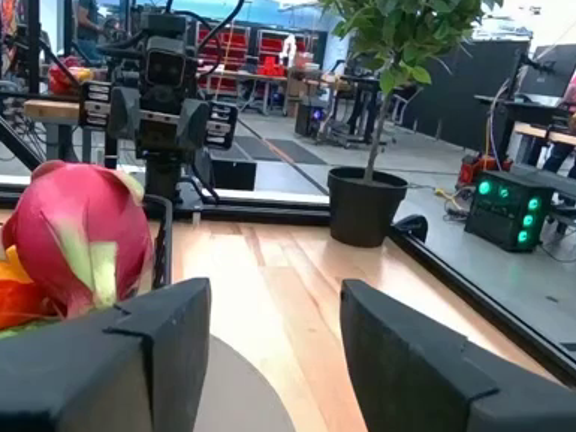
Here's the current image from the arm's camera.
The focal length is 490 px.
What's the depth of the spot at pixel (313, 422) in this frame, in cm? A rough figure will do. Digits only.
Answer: 36
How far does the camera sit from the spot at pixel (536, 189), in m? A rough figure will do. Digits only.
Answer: 3.43
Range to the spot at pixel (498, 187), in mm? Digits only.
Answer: 3616
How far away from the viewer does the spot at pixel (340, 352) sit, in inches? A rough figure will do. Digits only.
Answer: 18
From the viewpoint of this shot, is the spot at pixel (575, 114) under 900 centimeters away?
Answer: Yes.
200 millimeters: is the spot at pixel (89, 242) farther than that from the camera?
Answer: Yes.
